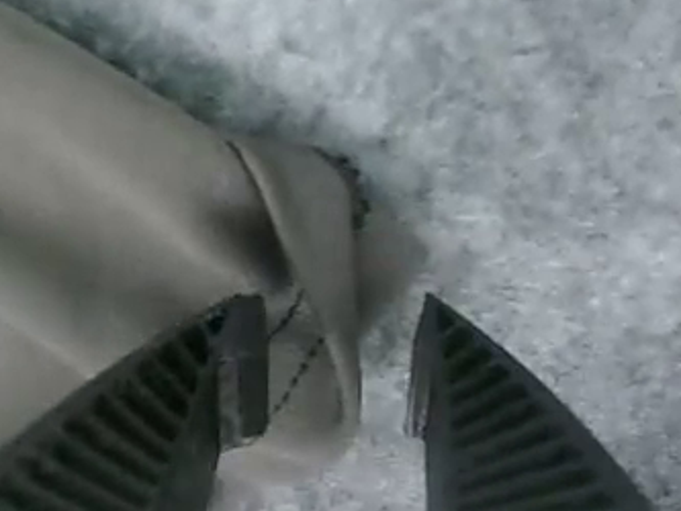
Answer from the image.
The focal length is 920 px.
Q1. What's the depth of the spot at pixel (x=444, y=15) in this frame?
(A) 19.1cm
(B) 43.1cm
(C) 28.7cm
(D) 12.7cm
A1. (D) 12.7cm

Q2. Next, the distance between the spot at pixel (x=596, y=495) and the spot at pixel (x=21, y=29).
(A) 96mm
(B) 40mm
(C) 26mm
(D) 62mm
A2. (A) 96mm

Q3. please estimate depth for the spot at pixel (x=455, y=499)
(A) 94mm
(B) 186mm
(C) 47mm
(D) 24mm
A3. (A) 94mm

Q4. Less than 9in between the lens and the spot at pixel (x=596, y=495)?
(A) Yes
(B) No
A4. (A) Yes

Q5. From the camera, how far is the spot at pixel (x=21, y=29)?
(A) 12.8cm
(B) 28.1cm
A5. (A) 12.8cm

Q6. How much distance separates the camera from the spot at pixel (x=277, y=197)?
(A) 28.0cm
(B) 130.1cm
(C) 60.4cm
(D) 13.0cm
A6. (D) 13.0cm

